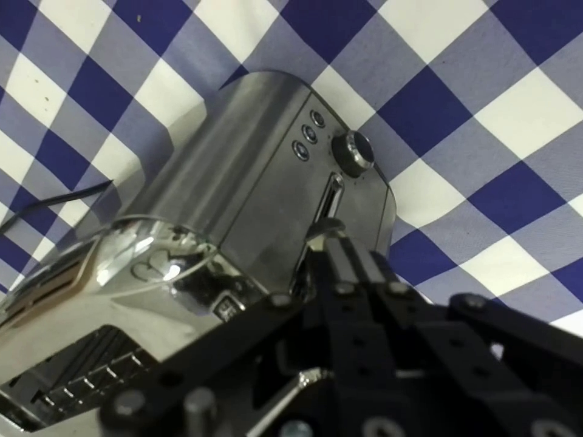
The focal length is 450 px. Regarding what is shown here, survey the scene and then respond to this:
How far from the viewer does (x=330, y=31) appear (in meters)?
0.281

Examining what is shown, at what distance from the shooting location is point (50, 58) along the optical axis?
1.092ft

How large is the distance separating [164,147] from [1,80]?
0.148 meters

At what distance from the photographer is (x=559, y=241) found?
32.5 cm

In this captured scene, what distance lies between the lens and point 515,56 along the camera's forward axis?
0.878 feet

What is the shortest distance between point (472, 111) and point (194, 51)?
0.617 feet

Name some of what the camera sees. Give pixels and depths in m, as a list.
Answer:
- toaster (229, 212): 0.188 m

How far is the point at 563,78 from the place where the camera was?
0.880 ft

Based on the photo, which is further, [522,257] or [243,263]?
[522,257]

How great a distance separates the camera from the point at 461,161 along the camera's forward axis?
308mm

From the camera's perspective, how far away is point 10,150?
393 mm

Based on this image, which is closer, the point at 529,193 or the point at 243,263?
the point at 243,263

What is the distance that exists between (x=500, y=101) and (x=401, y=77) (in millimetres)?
61

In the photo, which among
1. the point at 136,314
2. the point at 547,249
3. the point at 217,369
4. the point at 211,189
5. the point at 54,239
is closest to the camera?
the point at 217,369

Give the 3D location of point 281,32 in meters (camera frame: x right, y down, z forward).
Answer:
(-0.007, -0.120, 0.288)

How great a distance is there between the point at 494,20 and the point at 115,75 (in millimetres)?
257

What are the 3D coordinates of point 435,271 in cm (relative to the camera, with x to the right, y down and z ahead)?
(11.3, 4.2, 36.3)

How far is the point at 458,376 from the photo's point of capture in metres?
0.090
